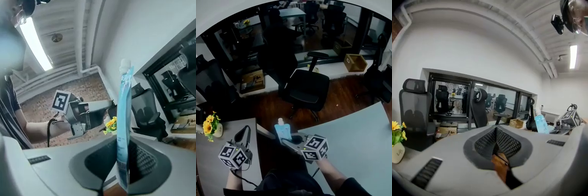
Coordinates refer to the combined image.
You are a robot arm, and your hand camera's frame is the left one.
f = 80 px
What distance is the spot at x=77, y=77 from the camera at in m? 2.6
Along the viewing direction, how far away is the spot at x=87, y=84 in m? 2.6
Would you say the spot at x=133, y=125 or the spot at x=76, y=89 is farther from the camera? spot at x=76, y=89
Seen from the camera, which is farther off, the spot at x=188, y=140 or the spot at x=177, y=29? spot at x=188, y=140
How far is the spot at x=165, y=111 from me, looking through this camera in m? 1.1
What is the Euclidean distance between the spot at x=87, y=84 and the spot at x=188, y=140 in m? 2.8
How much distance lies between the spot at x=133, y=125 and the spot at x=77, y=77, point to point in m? 2.3
